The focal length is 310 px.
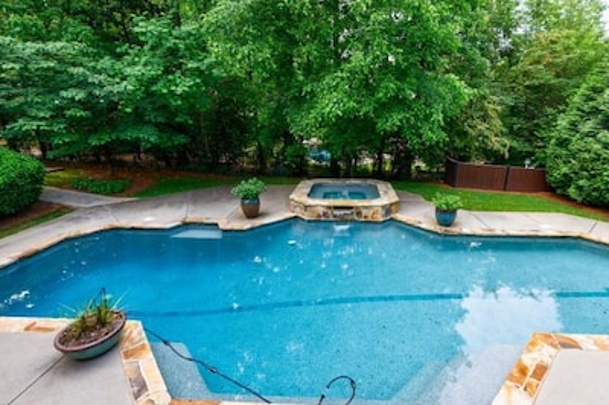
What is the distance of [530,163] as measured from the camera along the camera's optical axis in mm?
10138

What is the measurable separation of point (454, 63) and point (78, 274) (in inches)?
450

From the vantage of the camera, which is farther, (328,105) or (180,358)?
(328,105)

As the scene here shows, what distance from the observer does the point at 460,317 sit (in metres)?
4.20

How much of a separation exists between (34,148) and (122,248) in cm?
1479

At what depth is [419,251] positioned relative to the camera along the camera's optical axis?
6125 mm

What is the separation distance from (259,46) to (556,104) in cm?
1032

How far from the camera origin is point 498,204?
26.8ft

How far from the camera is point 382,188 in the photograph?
8999mm

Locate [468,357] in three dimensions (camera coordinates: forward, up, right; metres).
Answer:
(3.50, -1.85, 2.00)

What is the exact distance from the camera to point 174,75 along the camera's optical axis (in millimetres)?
8417

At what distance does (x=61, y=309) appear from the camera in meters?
4.93

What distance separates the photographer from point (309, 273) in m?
5.58

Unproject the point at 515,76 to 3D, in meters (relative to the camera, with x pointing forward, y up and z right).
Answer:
(10.45, 4.63, 7.84)

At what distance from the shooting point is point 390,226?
7.41 m

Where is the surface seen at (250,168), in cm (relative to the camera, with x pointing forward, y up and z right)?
(1287, 140, -200)

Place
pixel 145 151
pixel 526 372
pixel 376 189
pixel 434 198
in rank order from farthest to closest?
pixel 145 151 → pixel 376 189 → pixel 434 198 → pixel 526 372

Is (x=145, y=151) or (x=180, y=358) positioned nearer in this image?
(x=180, y=358)

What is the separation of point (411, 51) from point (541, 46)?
20.9 feet

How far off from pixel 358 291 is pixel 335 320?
31.3 inches

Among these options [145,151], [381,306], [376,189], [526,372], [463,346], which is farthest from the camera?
[145,151]

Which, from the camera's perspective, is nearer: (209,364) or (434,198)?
(209,364)

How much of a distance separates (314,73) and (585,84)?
781 centimetres
